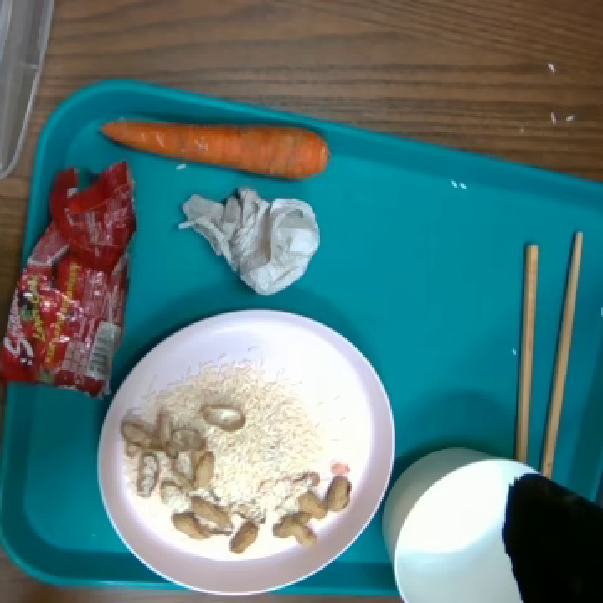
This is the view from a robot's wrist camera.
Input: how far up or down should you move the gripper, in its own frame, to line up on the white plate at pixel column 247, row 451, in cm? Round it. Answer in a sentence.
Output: For the arm to point straight at the white plate at pixel column 247, row 451, its up/down shift in the gripper's own frame is 16 centimeters down.
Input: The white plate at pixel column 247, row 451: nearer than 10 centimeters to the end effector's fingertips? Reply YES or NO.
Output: NO
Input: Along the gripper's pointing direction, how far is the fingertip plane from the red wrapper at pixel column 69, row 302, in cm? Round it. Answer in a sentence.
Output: Counting only the direction the gripper points, the red wrapper at pixel column 69, row 302 is ahead of the jaw tips by 20 centimeters.
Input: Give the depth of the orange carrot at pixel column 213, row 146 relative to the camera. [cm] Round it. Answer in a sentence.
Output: The z-distance from the camera to the orange carrot at pixel column 213, row 146 is 30 centimeters.
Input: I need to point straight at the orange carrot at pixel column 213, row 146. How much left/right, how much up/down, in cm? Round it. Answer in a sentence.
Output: Lining up the fingers on the orange carrot at pixel column 213, row 146 means moving them 2 centimeters to the left and 2 centimeters up.
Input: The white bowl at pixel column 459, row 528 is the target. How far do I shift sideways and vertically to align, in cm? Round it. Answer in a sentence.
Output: Aligning the claw with the white bowl at pixel column 459, row 528 in the gripper's frame takes 15 centimeters to the right and 25 centimeters down.
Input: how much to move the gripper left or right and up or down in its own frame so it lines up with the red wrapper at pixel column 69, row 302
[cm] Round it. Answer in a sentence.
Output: To line the gripper up with the red wrapper at pixel column 69, row 302 in its own frame, it should move 10 centimeters to the left and 6 centimeters down.
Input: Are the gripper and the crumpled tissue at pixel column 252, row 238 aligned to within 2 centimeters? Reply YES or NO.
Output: NO
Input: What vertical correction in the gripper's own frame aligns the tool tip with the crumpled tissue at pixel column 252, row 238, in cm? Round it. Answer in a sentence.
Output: The up/down offset of the crumpled tissue at pixel column 252, row 238 from the tool axis, in the end effector's frame, is 3 centimeters down.
